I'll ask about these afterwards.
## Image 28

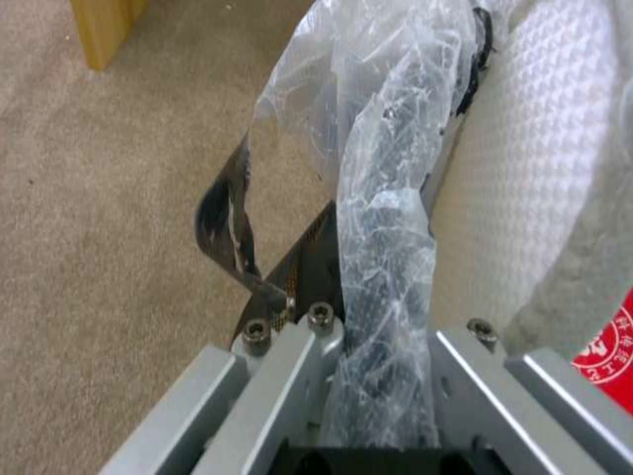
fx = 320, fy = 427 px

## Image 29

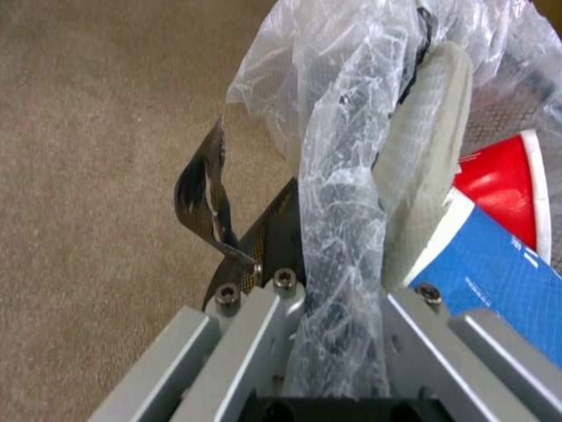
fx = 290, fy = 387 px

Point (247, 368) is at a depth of 7.0 cm.
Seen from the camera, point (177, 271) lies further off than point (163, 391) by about 37.1 cm.
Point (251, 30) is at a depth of 74.8 cm.
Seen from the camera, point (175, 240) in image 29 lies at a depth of 45.5 cm.
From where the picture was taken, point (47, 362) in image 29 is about 33.8 cm away.
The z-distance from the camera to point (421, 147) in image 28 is 11.2 cm.
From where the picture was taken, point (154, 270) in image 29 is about 42.5 cm away.
